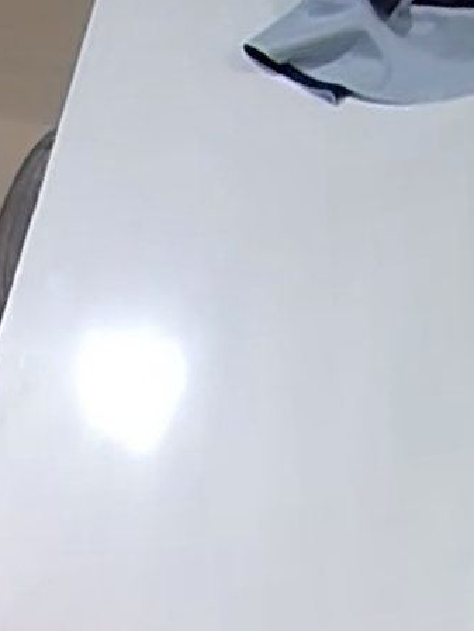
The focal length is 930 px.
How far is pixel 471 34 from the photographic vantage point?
0.696 m

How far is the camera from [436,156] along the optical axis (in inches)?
27.98

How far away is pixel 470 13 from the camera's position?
0.698 meters

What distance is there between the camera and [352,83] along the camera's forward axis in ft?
2.279

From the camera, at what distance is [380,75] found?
69.7 centimetres

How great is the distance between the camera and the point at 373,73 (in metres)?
0.696

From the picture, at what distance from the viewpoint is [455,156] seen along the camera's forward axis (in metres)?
0.710

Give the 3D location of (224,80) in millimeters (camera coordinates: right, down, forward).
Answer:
(-8, -170, 715)

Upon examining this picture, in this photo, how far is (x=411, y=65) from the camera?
69.7 cm

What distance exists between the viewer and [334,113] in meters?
0.703
